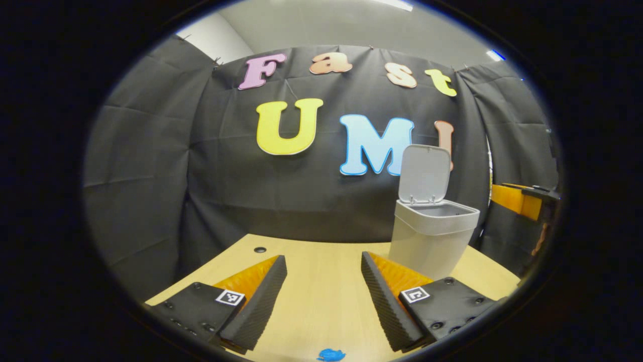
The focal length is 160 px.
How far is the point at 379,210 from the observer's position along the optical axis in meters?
0.590

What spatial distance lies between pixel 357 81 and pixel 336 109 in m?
0.195

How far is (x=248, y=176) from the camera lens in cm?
61.9

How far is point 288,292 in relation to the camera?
32.1 cm

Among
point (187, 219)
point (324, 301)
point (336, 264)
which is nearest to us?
point (324, 301)

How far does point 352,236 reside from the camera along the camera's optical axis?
2.014ft

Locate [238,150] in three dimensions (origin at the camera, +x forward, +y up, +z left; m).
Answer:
(0.614, 0.167, 0.354)

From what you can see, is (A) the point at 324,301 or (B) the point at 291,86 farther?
(B) the point at 291,86

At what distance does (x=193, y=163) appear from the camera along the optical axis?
2.067 feet

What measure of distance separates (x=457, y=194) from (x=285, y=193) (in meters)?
0.754

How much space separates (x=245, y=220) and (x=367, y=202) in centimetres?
52.9

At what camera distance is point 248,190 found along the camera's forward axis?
626 mm

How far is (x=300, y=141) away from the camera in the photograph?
1.906 ft

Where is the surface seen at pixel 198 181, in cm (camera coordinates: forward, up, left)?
(64.0, 1.7, 61.7)

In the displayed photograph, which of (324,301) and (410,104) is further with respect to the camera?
(410,104)

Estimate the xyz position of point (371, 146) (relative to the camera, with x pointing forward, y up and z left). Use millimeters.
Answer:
(548, 157, -186)

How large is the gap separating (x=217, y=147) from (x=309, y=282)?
0.721 metres

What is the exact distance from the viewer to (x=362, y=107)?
551mm

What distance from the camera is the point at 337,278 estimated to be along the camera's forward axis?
0.394m

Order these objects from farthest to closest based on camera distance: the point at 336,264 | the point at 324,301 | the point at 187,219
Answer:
the point at 187,219 > the point at 336,264 > the point at 324,301

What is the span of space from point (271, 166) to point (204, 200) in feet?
1.399

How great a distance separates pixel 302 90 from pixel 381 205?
0.625 metres

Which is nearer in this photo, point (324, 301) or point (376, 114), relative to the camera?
point (324, 301)
